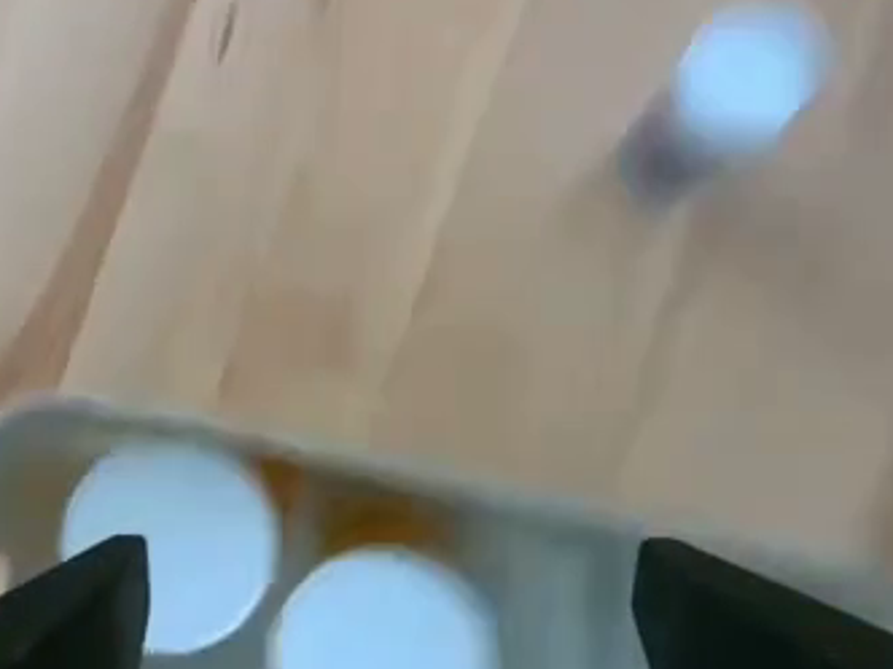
Prompt: For pointing straight at the round white cap seen at (383, 651), is the needed shift up or down in the camera frame?
Response: down

Prompt: How far does the round white cap seen at (383, 651) lie from the point of view of this shot in centimeters?
Response: 18.7 centimeters

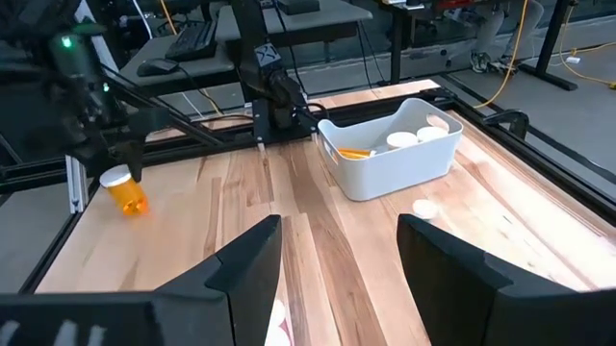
Prompt: How far does the white bin seen at (398, 168) lie from the point of view of this shot in centimeters?
Response: 43.9 centimeters

